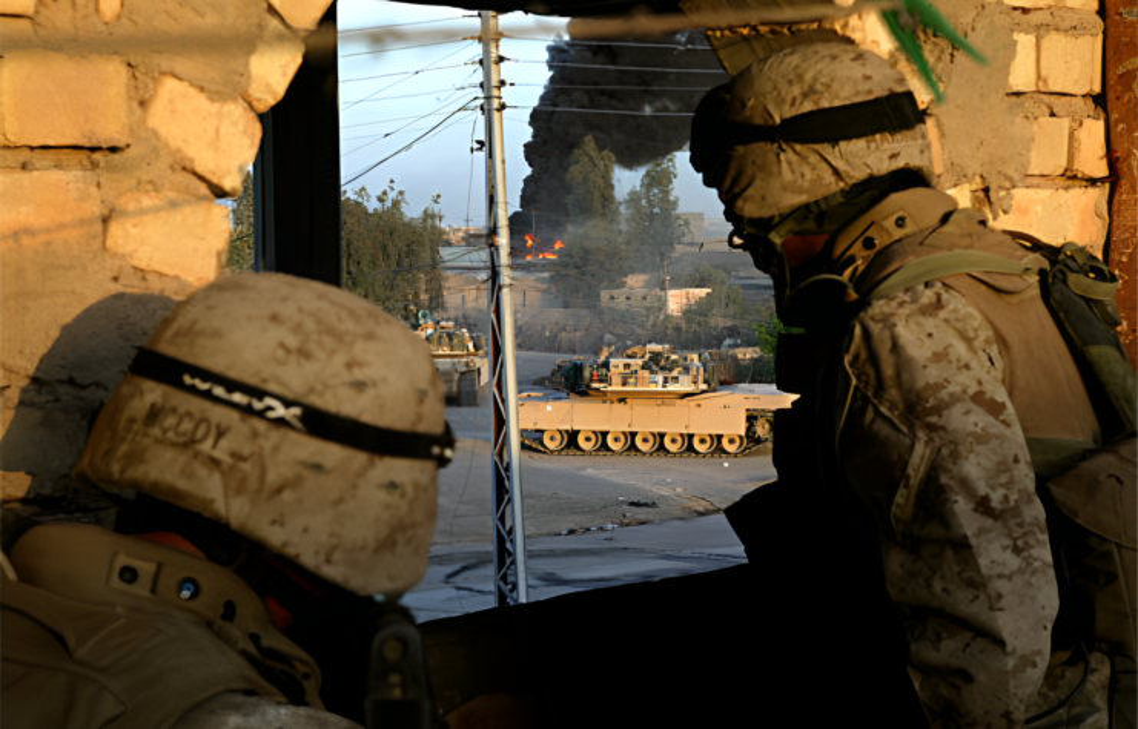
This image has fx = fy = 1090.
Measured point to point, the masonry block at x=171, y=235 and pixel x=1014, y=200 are 1.4 m apart.
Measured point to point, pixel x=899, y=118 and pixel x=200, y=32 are 1.1 m apart.
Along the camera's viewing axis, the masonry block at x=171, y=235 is 1.6 m out.
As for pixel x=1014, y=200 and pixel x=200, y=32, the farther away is pixel x=1014, y=200.
